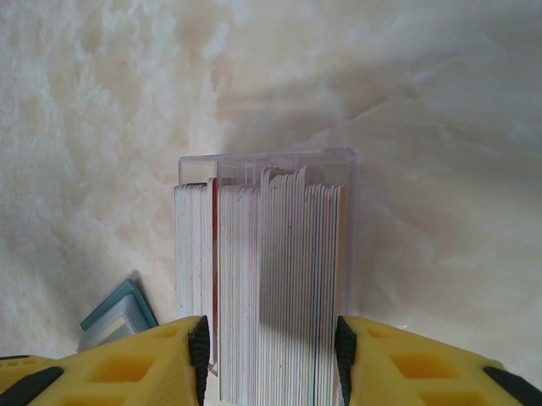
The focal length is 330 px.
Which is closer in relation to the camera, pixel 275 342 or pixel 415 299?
pixel 275 342

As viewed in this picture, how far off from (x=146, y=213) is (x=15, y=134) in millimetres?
270

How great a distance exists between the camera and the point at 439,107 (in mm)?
141

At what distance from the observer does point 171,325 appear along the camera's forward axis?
0.08 meters

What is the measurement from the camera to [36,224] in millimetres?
383

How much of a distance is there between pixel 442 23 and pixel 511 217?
8.5cm

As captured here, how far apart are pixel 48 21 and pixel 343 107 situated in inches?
13.32

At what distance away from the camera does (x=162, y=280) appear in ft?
0.84

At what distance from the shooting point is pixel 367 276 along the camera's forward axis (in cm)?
16.4

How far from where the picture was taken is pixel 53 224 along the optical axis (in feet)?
1.17

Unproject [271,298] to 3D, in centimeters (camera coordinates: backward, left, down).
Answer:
(-11.3, 0.0, 3.1)

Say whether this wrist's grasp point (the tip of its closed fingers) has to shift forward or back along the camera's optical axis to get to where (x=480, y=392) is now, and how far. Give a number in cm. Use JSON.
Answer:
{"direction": "back", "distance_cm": 3.7}

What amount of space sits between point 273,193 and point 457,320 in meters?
0.10

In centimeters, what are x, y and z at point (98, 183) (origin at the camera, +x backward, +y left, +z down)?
(-29.9, 15.6, -2.1)

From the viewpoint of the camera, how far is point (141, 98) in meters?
0.26

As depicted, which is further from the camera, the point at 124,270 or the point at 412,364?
the point at 124,270

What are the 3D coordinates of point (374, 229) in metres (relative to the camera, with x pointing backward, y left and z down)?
(-0.161, -0.050, 0.011)

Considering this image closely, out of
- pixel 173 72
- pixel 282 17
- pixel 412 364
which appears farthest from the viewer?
pixel 173 72

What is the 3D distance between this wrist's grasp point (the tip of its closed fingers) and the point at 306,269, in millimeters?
22

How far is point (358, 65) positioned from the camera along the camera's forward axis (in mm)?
160

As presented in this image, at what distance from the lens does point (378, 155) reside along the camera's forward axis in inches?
6.18

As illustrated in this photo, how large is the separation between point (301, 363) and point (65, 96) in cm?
34.2

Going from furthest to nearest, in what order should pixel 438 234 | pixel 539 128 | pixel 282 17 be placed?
1. pixel 282 17
2. pixel 438 234
3. pixel 539 128

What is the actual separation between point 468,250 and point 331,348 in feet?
0.26

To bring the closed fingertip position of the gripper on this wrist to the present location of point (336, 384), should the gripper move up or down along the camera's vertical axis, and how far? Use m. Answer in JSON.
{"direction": "down", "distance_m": 0.020}

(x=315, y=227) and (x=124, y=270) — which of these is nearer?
(x=315, y=227)

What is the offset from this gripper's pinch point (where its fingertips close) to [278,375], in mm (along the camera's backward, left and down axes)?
(-21, -2, 23)
